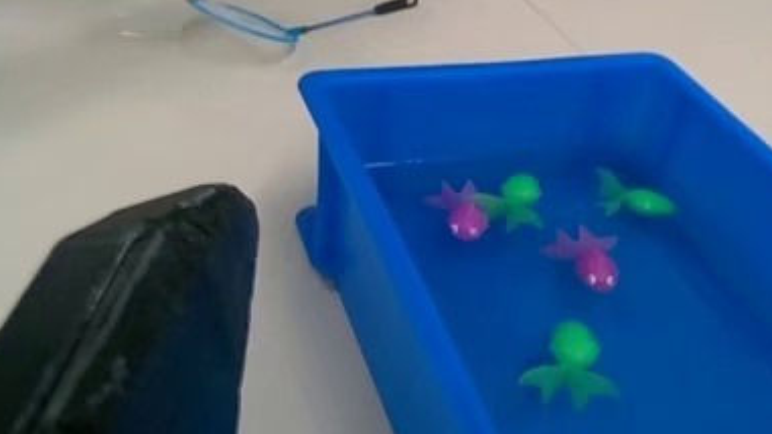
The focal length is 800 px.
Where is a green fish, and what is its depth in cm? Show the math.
Position in the image: (521, 191)
Edges: (479, 206), (540, 198)
Apparent size = √((540 − 479)² + (206 − 198)²) = 62 px
Physical size ≈ 3.0 cm
Distance from the camera = focal length × physical size ÷ apparent size = 800 × 3.0 ÷ 62 = 38.7 cm
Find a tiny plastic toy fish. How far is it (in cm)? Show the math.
Position in the image: (576, 349)
Edges: (550, 343), (577, 409)
Apparent size = √((577 − 550)² + (409 − 343)²) = 71 px
Physical size ≈ 2.8 cm
Distance from the camera = focal length × physical size ÷ apparent size = 800 × 2.8 ÷ 71 = 31.5 cm
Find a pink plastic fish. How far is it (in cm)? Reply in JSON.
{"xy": [592, 266], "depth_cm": 34.4}
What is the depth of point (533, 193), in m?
0.376
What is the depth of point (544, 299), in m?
0.329
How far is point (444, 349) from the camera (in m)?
0.217
